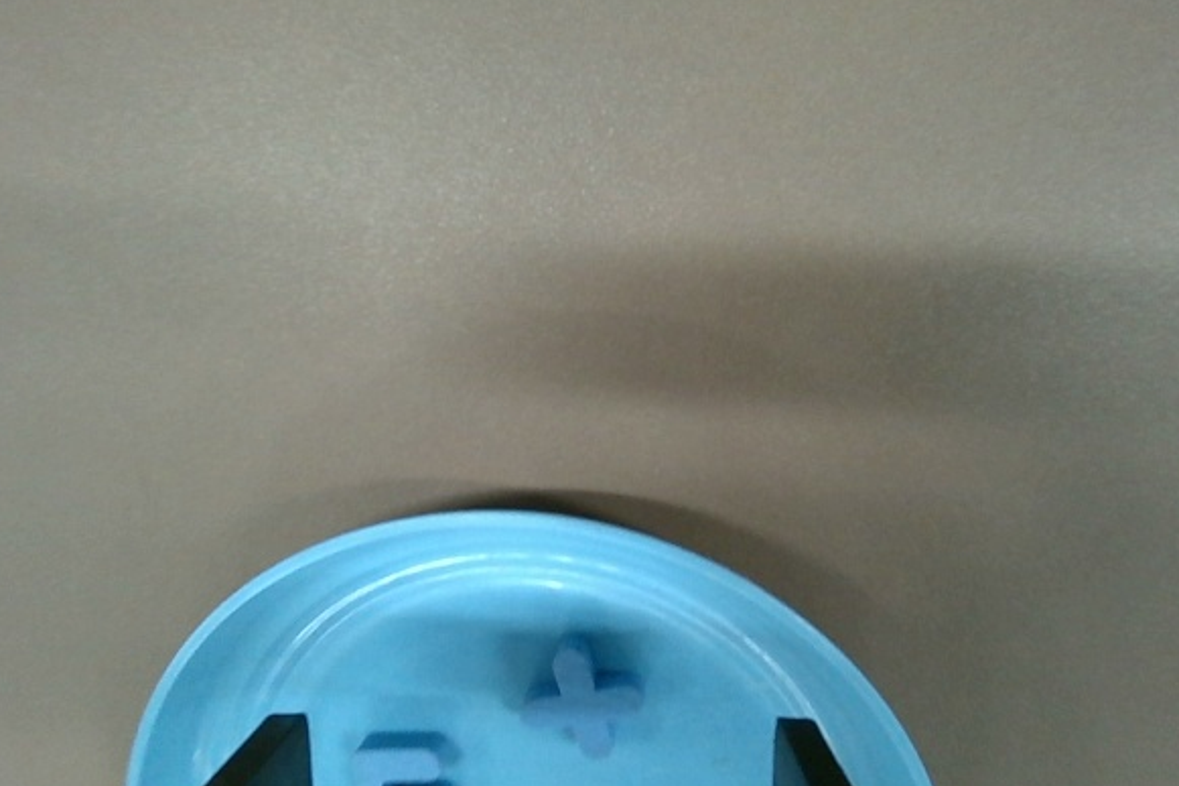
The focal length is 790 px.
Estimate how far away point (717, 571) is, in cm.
15.9
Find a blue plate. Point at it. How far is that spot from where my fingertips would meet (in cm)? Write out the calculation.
Where the fingertips would meet: pixel (541, 761), depth ≈ 16.4 cm
Blue plate: pixel (410, 626), depth ≈ 19.5 cm
Forward = object depth − fingertip depth = 19.5 − 16.4 = 3.1 cm
Right of the fingertips ≈ -3.4 cm
Down from the fingertips ≈ -2.2 cm
Total distance = √(forward² + right² + down²) = √(3.1² + (-3.4)² + (-2.2)²) = 5.1 cm
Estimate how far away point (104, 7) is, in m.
0.17
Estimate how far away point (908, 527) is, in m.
0.18
